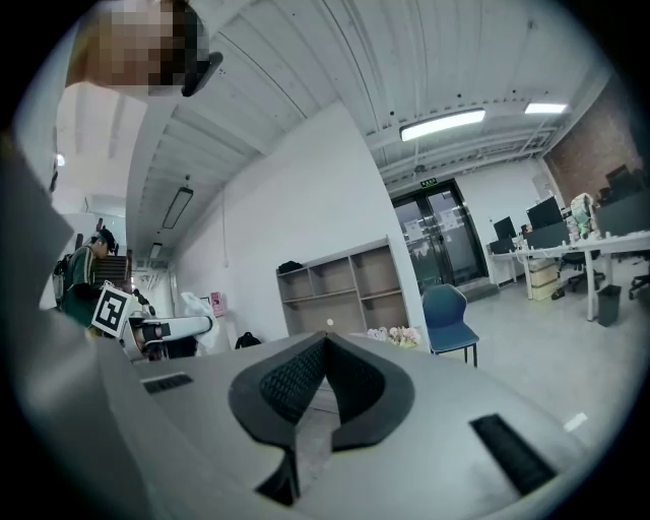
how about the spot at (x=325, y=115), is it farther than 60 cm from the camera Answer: yes
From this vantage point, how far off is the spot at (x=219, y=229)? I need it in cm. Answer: 192.5 cm
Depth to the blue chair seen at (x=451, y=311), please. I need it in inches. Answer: 46.2 in
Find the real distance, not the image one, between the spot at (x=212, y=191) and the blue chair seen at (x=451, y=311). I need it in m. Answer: 3.605 m
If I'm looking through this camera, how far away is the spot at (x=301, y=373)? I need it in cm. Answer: 7.7 cm
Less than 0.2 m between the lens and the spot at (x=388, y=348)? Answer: yes
